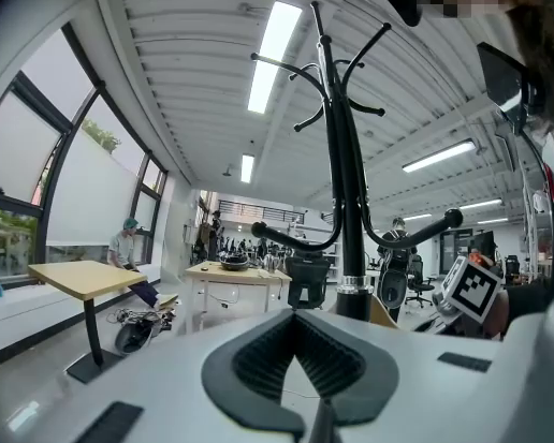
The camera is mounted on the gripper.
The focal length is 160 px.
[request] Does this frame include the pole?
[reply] yes
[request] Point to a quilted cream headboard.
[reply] I can't find the quilted cream headboard in this picture.
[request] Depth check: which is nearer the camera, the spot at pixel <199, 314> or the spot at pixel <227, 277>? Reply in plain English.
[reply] The spot at pixel <227, 277> is nearer the lens.
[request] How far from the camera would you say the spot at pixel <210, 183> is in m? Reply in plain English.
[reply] I'd estimate 4.32 m.
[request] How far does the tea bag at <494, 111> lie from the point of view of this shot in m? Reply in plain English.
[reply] I can't tell, because I don't see any tea bag.
